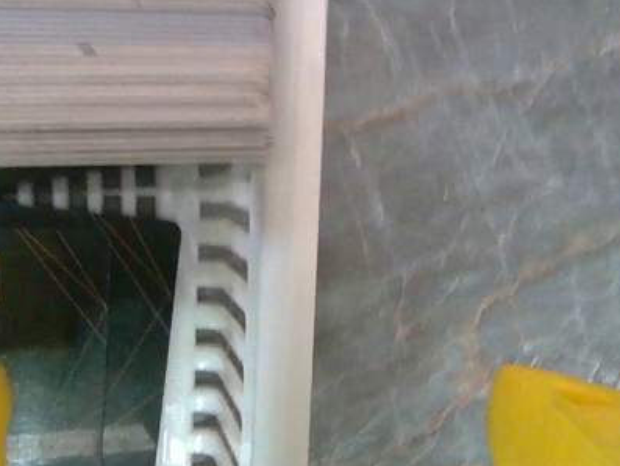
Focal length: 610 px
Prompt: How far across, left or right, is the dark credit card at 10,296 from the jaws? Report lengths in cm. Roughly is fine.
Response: Roughly 5 centimetres left for the dark credit card at 10,296.

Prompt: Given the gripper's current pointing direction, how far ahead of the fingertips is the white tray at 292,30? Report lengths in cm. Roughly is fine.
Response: Around 3 centimetres to go.

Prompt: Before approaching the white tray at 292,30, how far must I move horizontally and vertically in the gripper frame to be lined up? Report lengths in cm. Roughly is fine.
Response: To center the white tray at 292,30 on the tool axis, the gripper moves 1 centimetre right and 5 centimetres up.

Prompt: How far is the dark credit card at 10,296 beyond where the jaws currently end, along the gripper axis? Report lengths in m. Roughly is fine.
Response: 0.03 metres ahead.

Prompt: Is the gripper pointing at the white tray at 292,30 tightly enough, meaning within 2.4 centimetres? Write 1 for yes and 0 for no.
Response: 0

